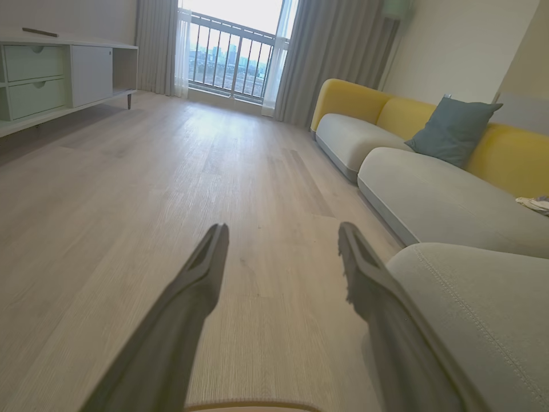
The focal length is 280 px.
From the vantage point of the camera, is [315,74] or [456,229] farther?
[315,74]

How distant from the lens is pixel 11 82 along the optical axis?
106.0 cm

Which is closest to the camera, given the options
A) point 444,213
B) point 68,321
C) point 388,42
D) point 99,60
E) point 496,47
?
point 68,321

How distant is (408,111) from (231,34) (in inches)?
89.39

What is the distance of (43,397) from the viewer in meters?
0.52

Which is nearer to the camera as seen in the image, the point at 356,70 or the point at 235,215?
the point at 235,215

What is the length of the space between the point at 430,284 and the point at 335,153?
70.67 inches

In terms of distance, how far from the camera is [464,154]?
62.48 inches

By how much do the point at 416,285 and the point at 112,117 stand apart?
2262 mm

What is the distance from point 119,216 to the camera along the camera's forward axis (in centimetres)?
106.3

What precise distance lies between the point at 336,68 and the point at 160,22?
6.713ft

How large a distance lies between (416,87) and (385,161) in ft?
5.80

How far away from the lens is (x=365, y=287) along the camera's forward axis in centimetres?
7.9

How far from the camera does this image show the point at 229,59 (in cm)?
341.5

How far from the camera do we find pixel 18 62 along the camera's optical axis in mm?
1068

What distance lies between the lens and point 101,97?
176.2 cm

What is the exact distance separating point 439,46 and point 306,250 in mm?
2634

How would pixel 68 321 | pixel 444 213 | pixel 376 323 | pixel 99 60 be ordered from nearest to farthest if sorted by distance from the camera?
pixel 376 323
pixel 68 321
pixel 444 213
pixel 99 60

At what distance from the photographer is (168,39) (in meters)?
3.04

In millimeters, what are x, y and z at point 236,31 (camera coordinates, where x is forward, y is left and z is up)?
(3258, 453, 2062)

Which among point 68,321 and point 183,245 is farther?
point 183,245

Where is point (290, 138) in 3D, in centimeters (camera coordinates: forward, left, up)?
(283.3, -16.2, 68.7)

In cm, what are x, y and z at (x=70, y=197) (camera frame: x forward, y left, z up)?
(109.3, 77.6, 3.2)
